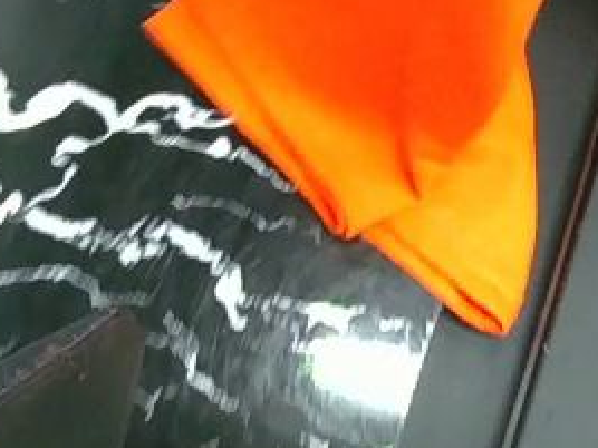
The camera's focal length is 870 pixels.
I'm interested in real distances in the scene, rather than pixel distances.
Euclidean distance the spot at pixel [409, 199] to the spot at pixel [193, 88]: 10 centimetres
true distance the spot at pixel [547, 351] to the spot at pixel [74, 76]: 22 centimetres
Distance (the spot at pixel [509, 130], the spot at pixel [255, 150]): 10 centimetres
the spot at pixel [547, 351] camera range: 33 centimetres
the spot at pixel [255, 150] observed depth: 35 centimetres
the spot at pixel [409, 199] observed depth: 33 centimetres
